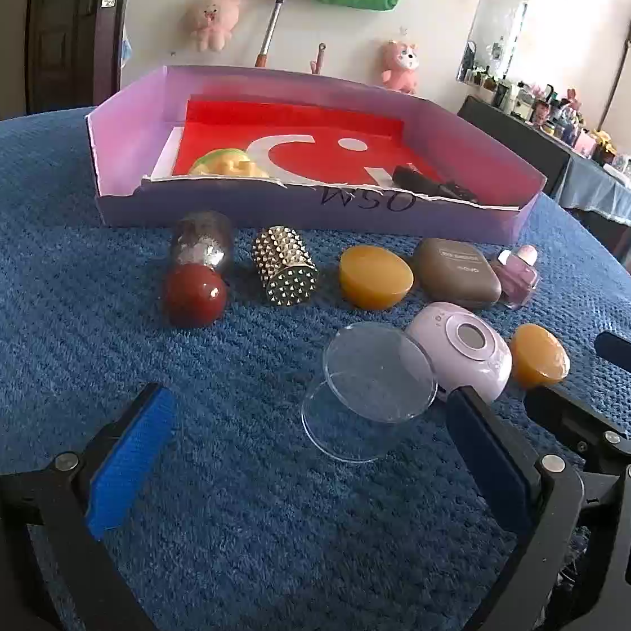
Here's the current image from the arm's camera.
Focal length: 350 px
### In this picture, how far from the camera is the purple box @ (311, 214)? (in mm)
196

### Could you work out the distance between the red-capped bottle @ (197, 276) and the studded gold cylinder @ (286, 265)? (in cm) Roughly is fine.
4

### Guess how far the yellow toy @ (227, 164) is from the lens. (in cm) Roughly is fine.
17

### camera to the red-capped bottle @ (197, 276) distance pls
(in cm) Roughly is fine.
13

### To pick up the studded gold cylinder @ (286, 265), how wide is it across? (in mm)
24

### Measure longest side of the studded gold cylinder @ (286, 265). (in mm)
39

